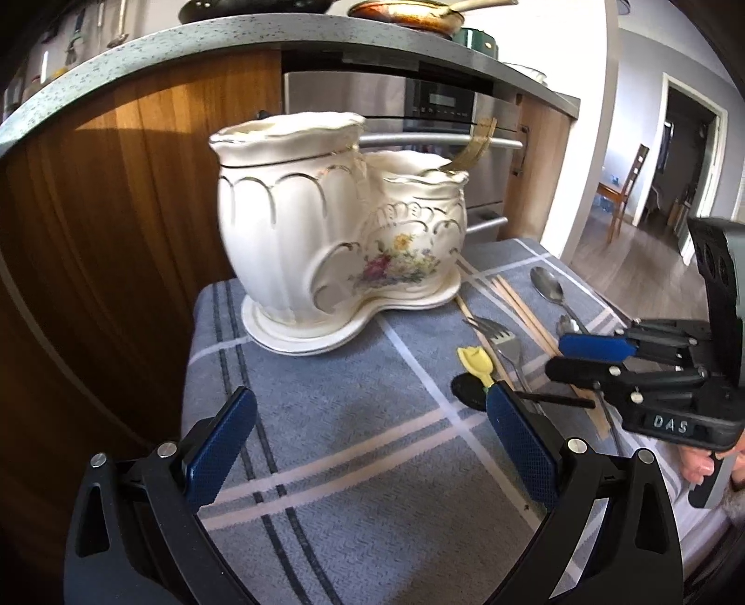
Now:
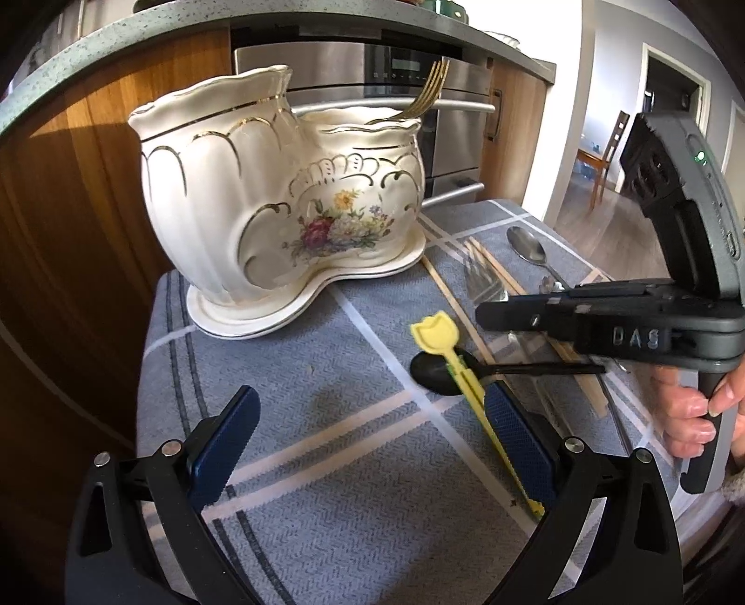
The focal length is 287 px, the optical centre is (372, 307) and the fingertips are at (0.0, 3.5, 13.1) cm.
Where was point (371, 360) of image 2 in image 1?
[412, 382]
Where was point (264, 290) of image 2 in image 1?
[325, 314]
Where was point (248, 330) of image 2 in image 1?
[304, 348]
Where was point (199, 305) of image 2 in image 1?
[254, 320]
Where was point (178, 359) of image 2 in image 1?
[229, 368]
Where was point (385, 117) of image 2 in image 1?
[437, 167]
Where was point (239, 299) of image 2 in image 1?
[300, 320]
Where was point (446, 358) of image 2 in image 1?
[483, 381]
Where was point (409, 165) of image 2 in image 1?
[456, 215]
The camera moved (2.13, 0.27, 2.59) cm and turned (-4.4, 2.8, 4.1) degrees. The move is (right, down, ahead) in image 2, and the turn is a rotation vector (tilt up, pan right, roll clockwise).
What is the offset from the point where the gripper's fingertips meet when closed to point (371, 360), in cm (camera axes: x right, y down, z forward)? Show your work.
Same point in image 1: (412, 382)
Lens distortion: small
With the camera's turn undone = (412, 382) rotated by (4.4, -2.8, -4.1) degrees = (402, 356)
Disparity in x = 402 − 371 = 31 px
Pixels from centre = 402 − 372 = 30 px
Depth = (focal length × move right − pixels from centre × move ahead) ÷ disparity = (287 × 2.13 − 30 × 2.59) ÷ 31 = (611.31 − 77.7) ÷ 31 = 533.61 ÷ 31 = 17.2 cm
Right of the camera = (x − centre x) × depth ÷ focal length = (371 − 372) × 17.2 ÷ 287 = -0.1 cm
Down from the camera = (y − centre y) × depth ÷ focal length = (360 − 307) × 17.2 ÷ 287 = 3.2 cm
Offset = (right, down, depth) − fingertips = (-0.1, 3.2, 17.2) − (0.0, 3.5, 13.1) = (-0.1, -0.3, 4.1) cm
Between the fingers? no
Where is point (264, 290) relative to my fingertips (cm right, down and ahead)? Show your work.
Same point in image 1: (325, 314)
Lens distortion: too large to triangulate
Estimated depth ≈ 14.8 cm
Right of the camera ≈ -5.9 cm
Down from the camera ≈ -0.9 cm
Offset = (right, down, depth) − fingertips = (-5.9, -0.9, 14.8) − (0.0, 3.5, 13.1) = (-5.9, -4.4, 1.7) cm
Between the fingers? no
